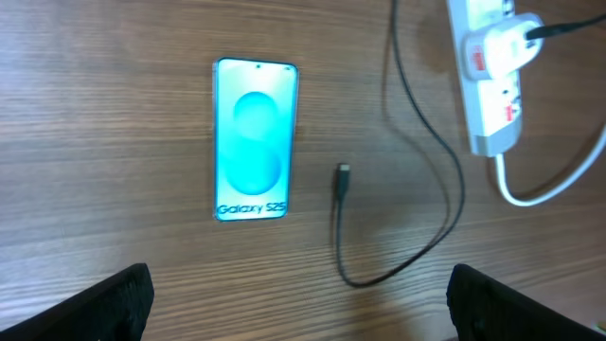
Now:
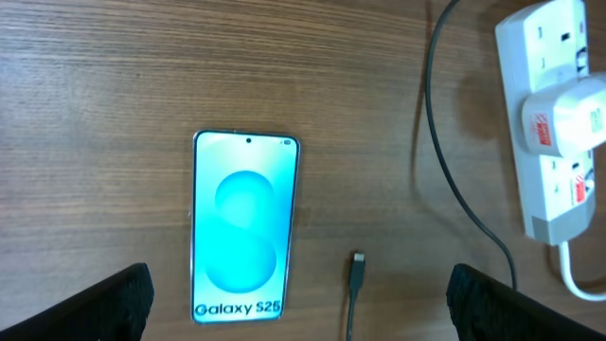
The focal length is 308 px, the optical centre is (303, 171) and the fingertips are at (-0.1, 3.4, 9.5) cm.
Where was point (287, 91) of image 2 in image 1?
[285, 28]
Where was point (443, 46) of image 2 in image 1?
out of view
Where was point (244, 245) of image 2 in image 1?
[255, 155]
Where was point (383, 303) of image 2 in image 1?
[364, 208]
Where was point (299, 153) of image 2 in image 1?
[297, 78]
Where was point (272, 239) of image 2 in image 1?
[277, 150]
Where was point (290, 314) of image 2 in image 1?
[291, 215]
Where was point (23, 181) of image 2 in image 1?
[79, 99]
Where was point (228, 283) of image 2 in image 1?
[244, 187]
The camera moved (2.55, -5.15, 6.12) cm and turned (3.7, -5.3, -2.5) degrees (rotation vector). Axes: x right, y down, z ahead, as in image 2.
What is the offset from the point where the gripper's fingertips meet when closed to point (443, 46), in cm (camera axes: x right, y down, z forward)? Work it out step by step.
Same point in image 1: out of view, so can't triangulate
Depth by eye ≈ 23.1 cm
Right of the camera = (x − centre x) × depth / focal length = (443 − 303) × 23.1 / 308 = 10.5 cm
Down from the camera = (y − centre y) × depth / focal length = (46 − 171) × 23.1 / 308 = -9.4 cm
Offset = (right, down, depth) − fingertips = (10.5, -9.4, 23.1) − (-0.1, 3.4, 9.5) = (10.6, -12.8, 13.6) cm
Between the fingers? no
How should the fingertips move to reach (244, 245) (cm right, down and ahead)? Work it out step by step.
Same point in image 1: (255, 155)
Lens distortion: small
Corrected for the turn = (255, 155) rotated by (-3.7, 5.3, 2.5) degrees = (284, 174)
Parallax in y = 174 − 245 = -71 px
Pixels from centre = 174 − 171 = 3 px
Depth = (focal length × move down − pixels from centre × move ahead) / parallax = (308 × (-5.15) − 3 × 6.12) / (-71) = (-1586.2 − 18.36) / (-71) = -1604.56 / (-71) = 22.6 cm
Right of the camera = (x − centre x) × depth / focal length = (244 − 303) × 22.6 / 308 = -4.3 cm
Down from the camera = (y − centre y) × depth / focal length = (245 − 171) × 22.6 / 308 = 5.4 cm
Offset = (right, down, depth) − fingertips = (-4.3, 5.4, 22.6) − (-0.1, 3.4, 9.5) = (-4.2, 2.0, 13.1) cm
Between the fingers? no
